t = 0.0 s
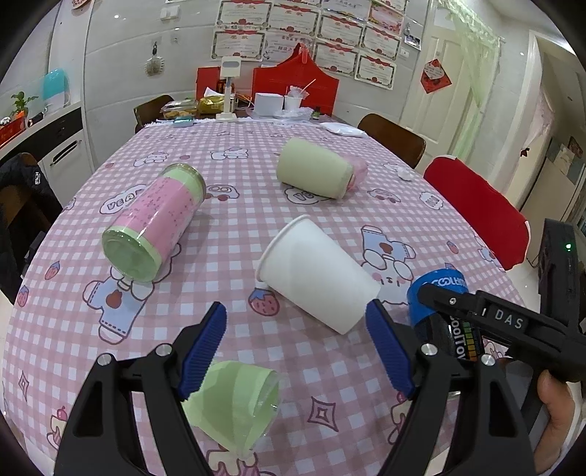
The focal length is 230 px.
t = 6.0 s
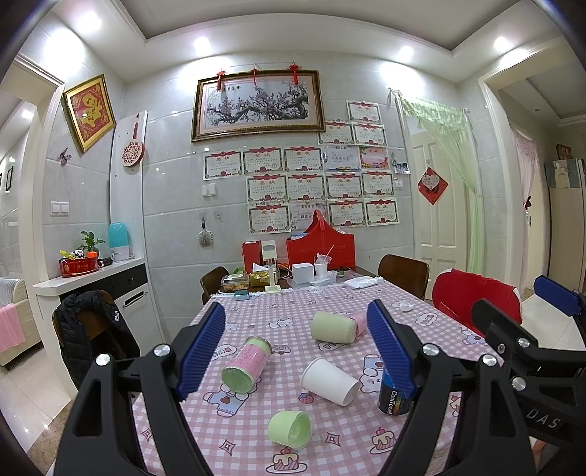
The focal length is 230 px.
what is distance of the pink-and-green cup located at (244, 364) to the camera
375 millimeters.
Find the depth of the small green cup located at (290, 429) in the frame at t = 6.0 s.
223 millimeters.
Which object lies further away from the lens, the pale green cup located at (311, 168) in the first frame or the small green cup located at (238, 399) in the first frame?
The pale green cup.
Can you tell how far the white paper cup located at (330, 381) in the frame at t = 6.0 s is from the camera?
325 millimeters.
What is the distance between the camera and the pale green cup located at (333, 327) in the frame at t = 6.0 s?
519 millimeters.
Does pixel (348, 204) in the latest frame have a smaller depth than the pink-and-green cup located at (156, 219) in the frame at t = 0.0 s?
Nope.
